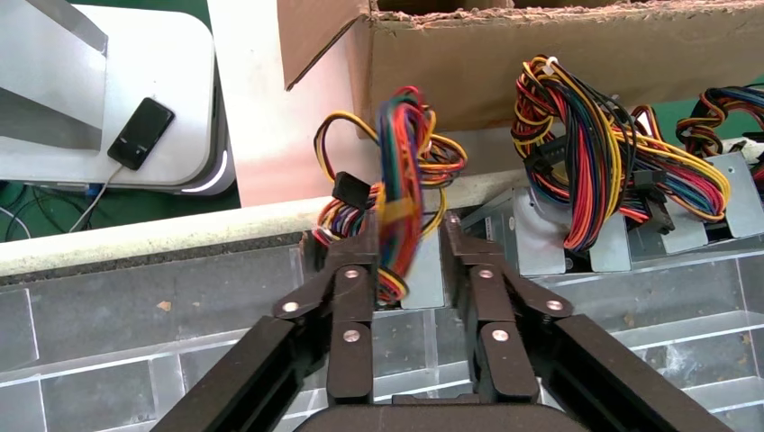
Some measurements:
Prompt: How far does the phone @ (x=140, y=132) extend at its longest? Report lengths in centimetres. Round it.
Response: 16 centimetres.

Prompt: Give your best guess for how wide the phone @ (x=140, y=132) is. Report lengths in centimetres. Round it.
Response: 8 centimetres.

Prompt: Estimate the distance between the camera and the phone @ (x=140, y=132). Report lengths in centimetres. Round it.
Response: 91 centimetres.

